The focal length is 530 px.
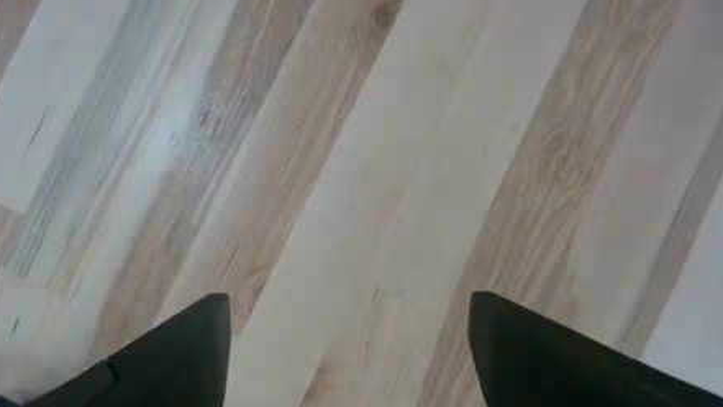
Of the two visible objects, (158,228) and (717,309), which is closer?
(158,228)

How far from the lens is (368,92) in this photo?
0.287m

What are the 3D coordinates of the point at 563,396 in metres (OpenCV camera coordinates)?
(0.028, 0.027, 0.077)

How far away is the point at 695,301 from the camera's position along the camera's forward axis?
297mm

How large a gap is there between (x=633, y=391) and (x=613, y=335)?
0.817ft

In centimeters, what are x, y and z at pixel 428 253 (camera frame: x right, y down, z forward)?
(3.5, 2.7, 28.5)

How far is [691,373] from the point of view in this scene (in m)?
0.295

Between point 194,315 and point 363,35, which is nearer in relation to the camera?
point 194,315

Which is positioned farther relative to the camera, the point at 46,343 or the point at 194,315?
the point at 46,343

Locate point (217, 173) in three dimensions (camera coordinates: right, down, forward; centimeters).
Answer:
(-7.7, -1.6, 27.7)

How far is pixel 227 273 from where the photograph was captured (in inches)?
10.80

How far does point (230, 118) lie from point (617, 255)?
8.57 inches

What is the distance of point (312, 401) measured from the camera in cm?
27.5

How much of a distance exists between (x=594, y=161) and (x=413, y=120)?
3.88 inches

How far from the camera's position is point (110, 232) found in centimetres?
26.9

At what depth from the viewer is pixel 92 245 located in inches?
10.54

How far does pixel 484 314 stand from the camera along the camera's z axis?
104mm

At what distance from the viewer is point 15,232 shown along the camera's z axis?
0.866ft

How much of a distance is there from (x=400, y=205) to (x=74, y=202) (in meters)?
0.173

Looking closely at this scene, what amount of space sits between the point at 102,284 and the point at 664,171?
30.5 centimetres

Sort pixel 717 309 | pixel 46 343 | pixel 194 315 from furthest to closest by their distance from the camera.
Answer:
pixel 717 309 > pixel 46 343 > pixel 194 315

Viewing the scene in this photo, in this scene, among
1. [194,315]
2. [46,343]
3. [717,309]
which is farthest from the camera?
[717,309]

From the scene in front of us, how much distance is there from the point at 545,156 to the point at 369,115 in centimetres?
9.6
